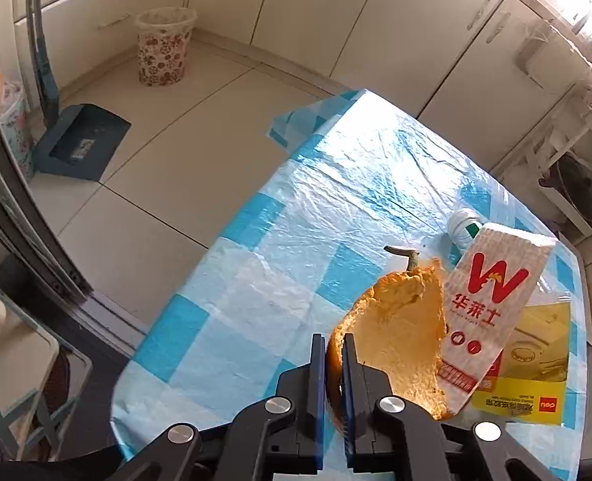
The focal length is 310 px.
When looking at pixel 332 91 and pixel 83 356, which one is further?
pixel 332 91

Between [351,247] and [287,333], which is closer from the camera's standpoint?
[287,333]

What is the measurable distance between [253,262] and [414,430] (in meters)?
0.181

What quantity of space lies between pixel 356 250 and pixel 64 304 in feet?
1.994

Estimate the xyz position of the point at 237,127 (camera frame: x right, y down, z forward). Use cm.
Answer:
(-18.8, -35.4, 92.4)

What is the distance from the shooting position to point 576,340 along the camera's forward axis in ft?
0.973

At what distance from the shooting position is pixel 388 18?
81.1 cm

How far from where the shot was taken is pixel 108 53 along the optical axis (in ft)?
2.731

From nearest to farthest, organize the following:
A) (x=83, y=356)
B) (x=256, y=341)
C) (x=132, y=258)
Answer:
(x=256, y=341) → (x=83, y=356) → (x=132, y=258)

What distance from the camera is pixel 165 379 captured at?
16.7 centimetres

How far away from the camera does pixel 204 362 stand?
0.594ft

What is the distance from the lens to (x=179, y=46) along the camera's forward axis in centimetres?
84.5

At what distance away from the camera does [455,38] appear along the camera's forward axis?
0.756 metres

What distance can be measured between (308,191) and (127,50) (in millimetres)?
1153

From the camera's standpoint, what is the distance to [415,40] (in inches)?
32.70

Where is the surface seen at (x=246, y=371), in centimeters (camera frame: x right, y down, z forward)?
(-3.3, 8.2, 18.6)

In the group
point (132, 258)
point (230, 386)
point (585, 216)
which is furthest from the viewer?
point (585, 216)

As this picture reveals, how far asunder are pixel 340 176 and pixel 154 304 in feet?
1.600

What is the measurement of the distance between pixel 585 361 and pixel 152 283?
805 mm

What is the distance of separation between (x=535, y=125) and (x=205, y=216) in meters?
1.105

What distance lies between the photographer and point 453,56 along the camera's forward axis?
0.804m

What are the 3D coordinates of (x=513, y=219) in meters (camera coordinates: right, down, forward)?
(0.315, -0.036, 0.376)
